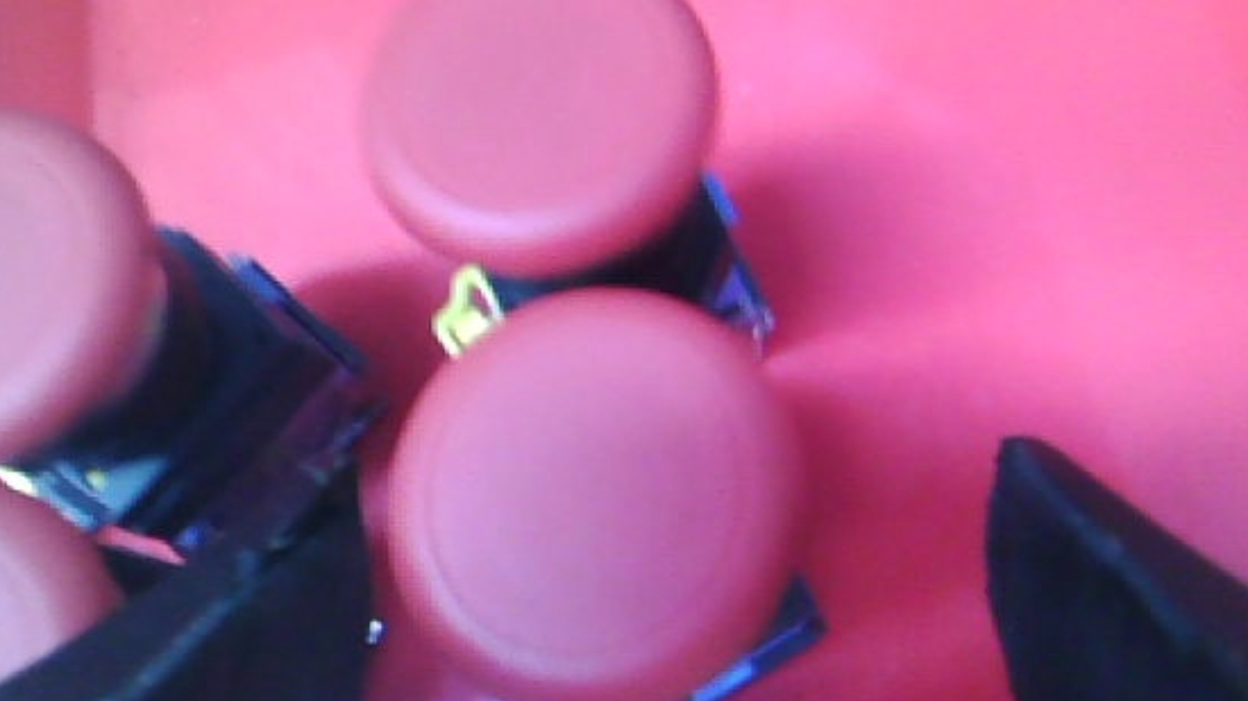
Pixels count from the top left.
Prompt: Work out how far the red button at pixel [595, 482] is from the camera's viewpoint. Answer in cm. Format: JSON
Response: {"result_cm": 10.3}

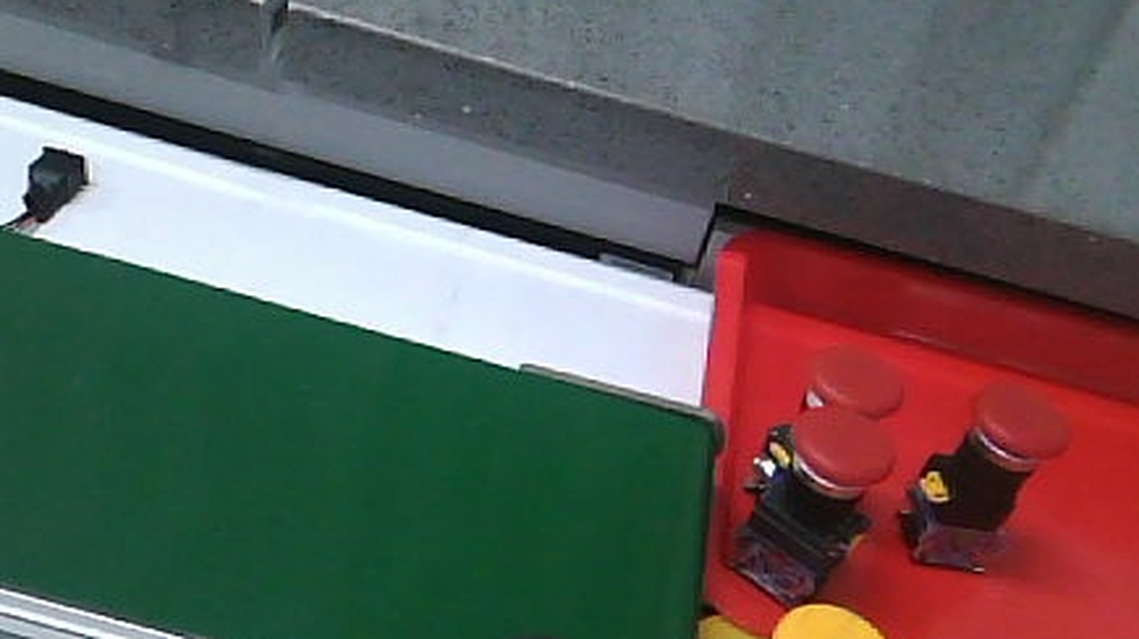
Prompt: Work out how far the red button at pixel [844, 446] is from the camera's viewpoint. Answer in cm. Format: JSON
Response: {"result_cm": 46.3}

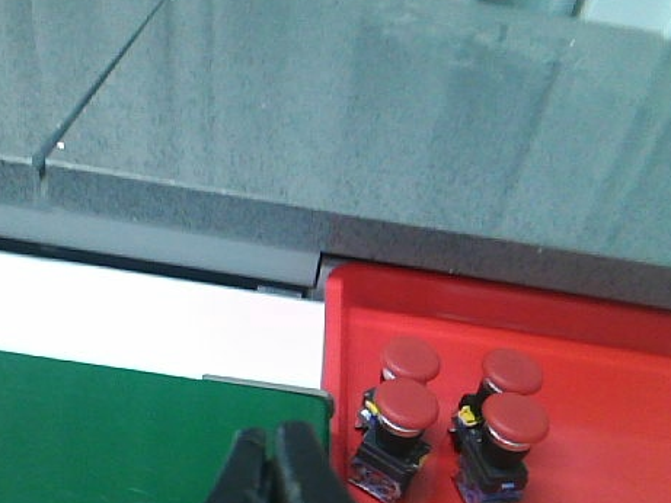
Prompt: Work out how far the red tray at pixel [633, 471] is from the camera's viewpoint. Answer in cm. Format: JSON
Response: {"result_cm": 49.5}

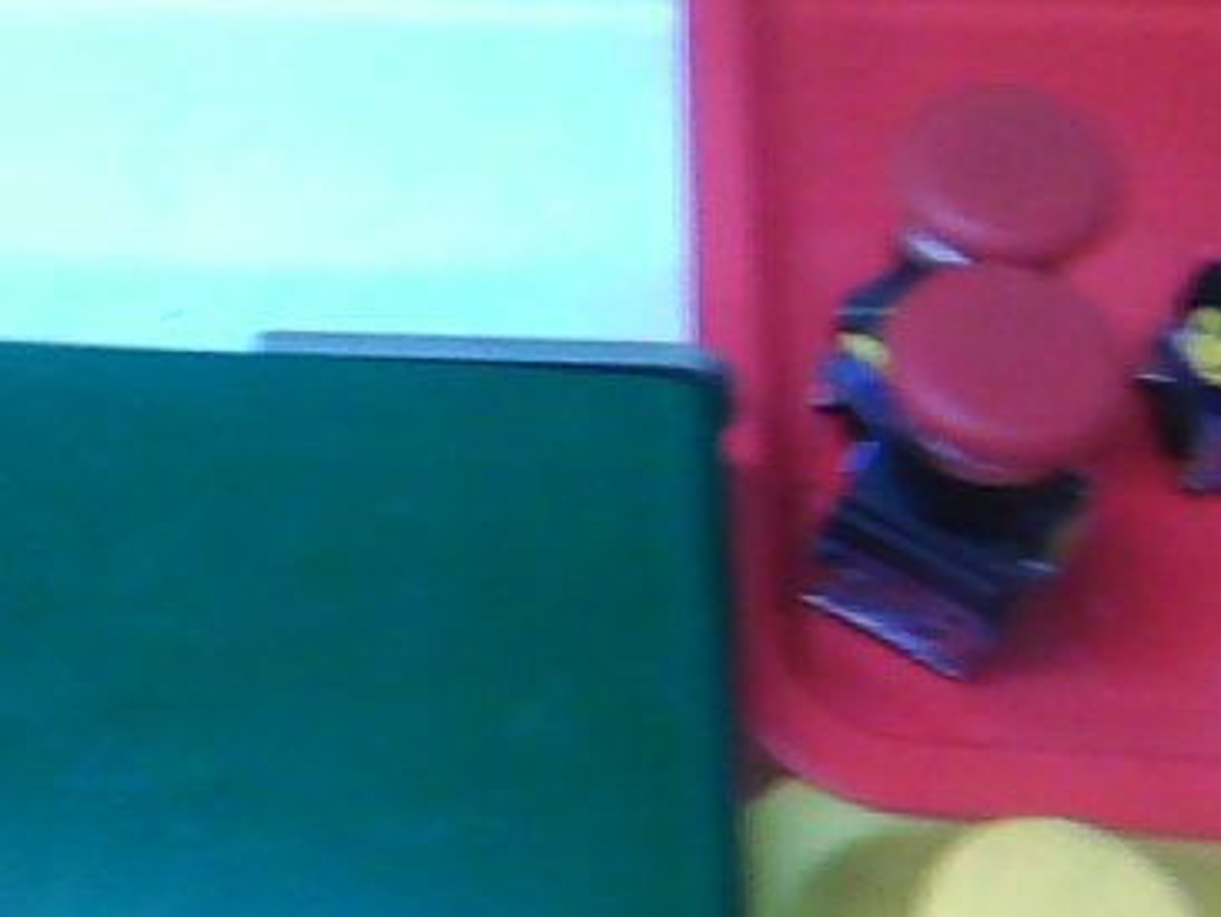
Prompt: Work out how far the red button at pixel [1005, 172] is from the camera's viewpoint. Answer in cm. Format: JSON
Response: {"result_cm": 28.0}

